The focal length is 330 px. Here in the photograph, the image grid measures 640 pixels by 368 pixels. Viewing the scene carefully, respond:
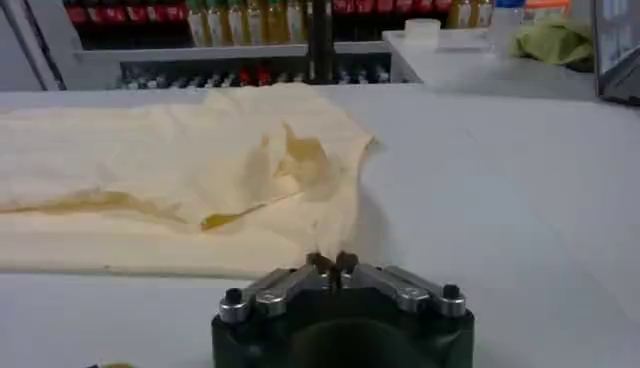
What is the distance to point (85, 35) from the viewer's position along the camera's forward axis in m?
1.203

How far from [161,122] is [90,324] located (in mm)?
307

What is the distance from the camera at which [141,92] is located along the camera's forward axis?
551mm

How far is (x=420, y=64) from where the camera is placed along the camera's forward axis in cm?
67.4

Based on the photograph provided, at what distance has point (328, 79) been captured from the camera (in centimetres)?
118.7

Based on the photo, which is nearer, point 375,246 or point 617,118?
point 375,246

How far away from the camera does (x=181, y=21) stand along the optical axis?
1189 mm

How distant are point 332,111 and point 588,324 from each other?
349mm

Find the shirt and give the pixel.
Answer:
(150, 170)

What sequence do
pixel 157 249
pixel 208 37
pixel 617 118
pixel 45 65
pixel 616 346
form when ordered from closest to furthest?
pixel 616 346
pixel 157 249
pixel 617 118
pixel 208 37
pixel 45 65

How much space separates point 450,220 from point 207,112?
357mm

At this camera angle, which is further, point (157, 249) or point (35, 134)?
point (35, 134)

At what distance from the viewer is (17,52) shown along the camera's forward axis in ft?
5.845

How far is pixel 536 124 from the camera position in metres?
0.405

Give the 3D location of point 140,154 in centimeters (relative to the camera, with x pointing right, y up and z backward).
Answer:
(-20.5, 3.9, -36.6)

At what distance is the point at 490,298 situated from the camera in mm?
203

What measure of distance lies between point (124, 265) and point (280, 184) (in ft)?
0.438

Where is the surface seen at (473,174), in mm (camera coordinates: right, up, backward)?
(147, 14, -316)
